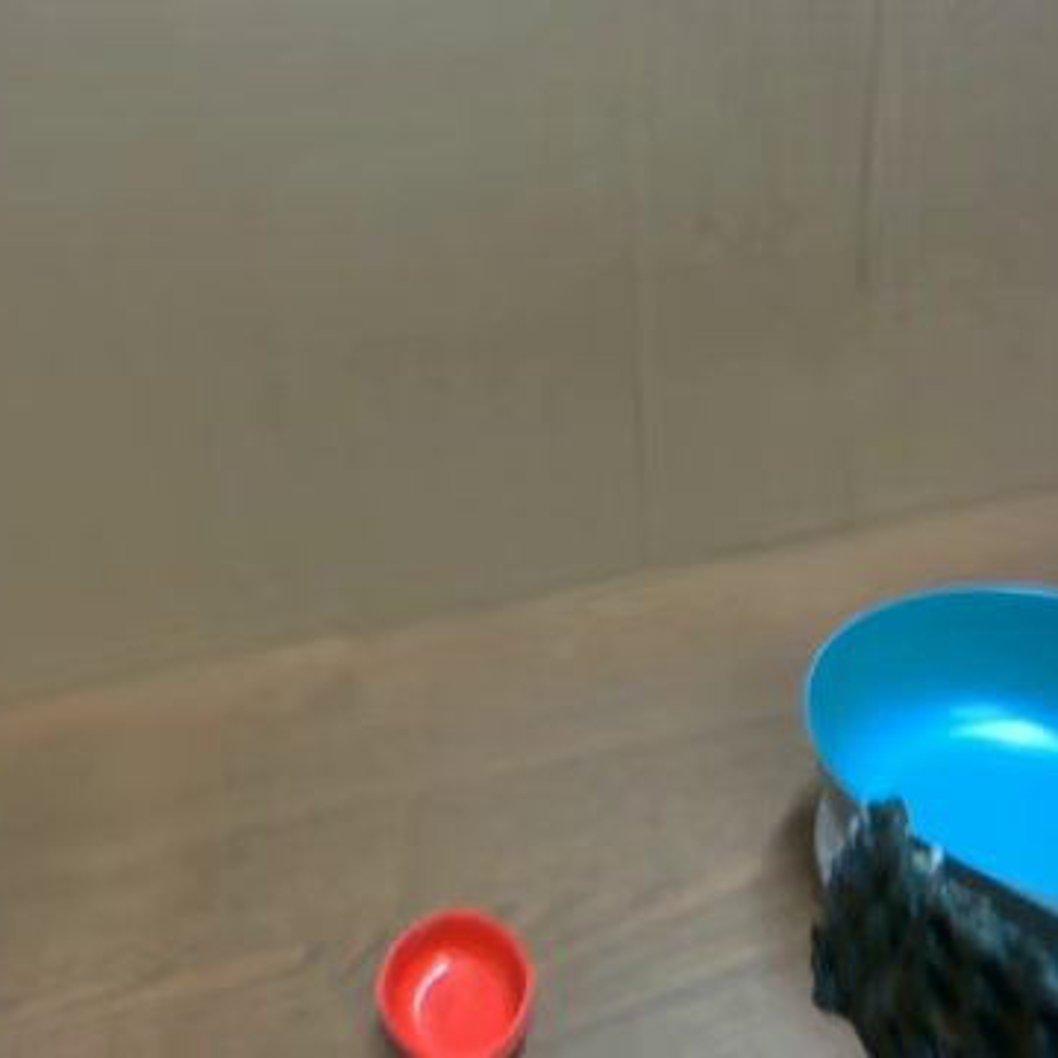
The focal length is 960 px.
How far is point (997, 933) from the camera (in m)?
0.072
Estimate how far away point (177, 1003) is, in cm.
45.5
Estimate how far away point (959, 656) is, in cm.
44.3
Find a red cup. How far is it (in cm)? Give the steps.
Location: (454, 974)
Endpoints: (377, 983), (530, 983)
Size in the image = 530 - 377 = 153 px
Real size: about 6.5 cm
Distance from the camera = focal length * real size / size in the image = 960 * 6.5 / 153 = 40.8 cm
